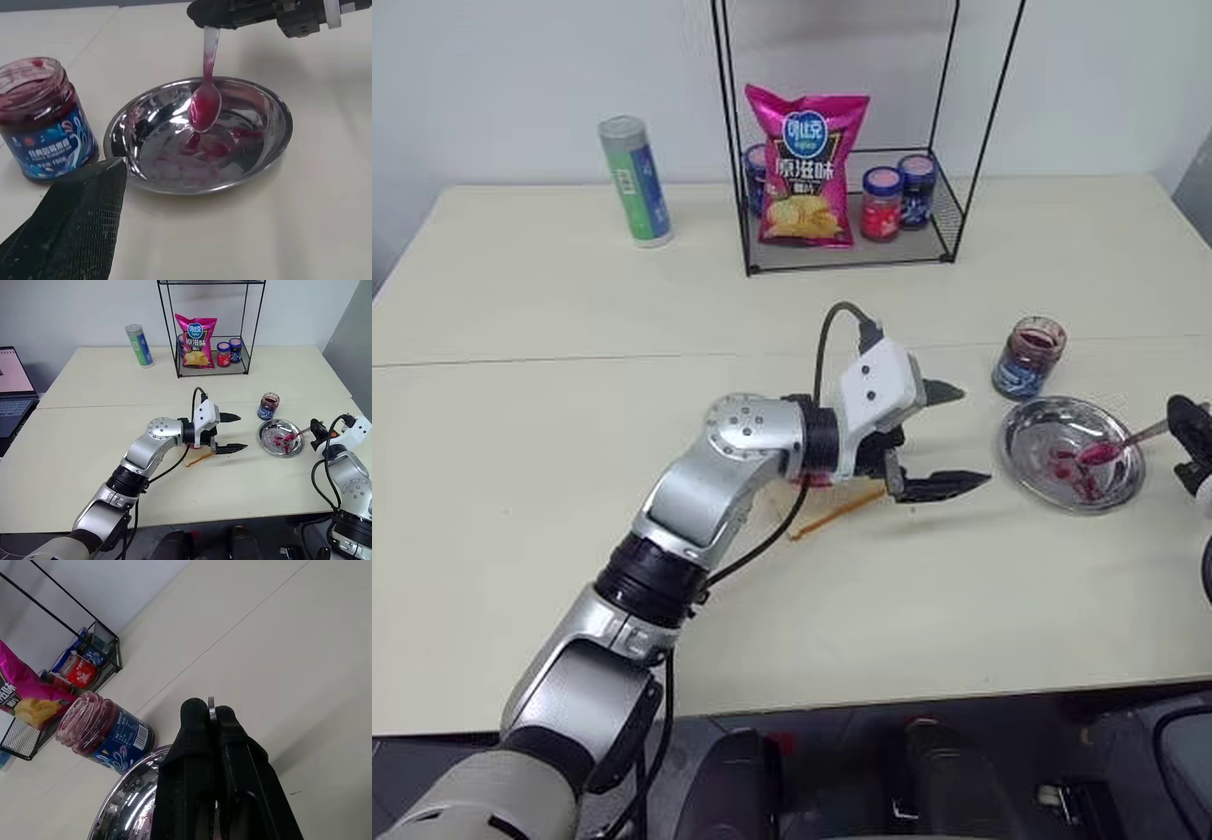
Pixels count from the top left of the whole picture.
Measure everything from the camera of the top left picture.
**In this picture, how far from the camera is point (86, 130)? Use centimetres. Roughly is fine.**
29 centimetres

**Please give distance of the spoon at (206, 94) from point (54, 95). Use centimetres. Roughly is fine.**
12 centimetres

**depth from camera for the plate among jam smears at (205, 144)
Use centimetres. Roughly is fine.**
29 centimetres

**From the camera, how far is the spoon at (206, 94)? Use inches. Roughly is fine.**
12 inches

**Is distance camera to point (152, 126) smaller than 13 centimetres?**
No

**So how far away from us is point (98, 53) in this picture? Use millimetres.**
475 millimetres

